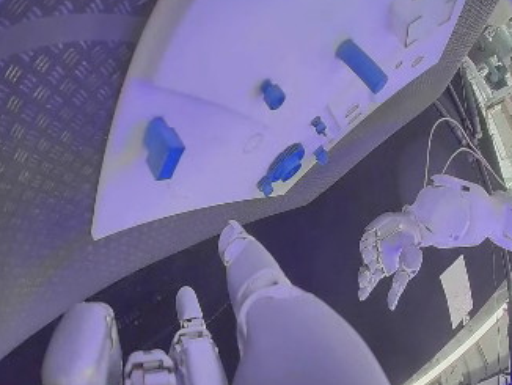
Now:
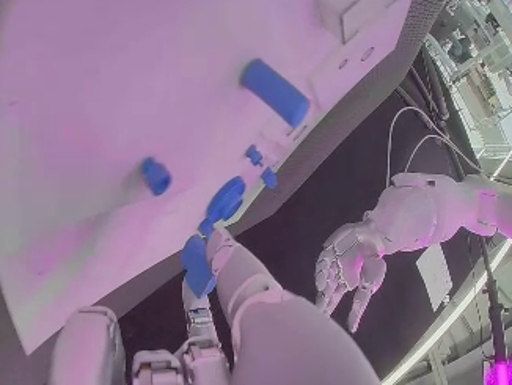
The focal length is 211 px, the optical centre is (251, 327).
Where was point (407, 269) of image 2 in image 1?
[432, 280]
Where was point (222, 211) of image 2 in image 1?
[281, 172]
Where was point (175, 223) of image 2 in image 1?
[245, 166]
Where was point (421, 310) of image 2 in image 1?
[440, 326]
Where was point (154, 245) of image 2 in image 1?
[224, 181]
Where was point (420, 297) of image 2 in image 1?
[440, 313]
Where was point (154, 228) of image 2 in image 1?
[232, 161]
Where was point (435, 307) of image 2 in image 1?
[454, 324]
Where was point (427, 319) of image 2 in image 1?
[445, 337]
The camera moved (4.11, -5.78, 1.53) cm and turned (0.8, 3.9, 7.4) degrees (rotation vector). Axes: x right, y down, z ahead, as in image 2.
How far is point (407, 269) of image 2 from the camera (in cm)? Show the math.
In image 1: (432, 280)
Lens distortion: too large to triangulate
Estimated depth ≈ 99.4 cm
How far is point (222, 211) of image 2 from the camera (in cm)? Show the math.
In image 1: (281, 172)
Lens distortion: too large to triangulate
Estimated depth ≈ 24.8 cm
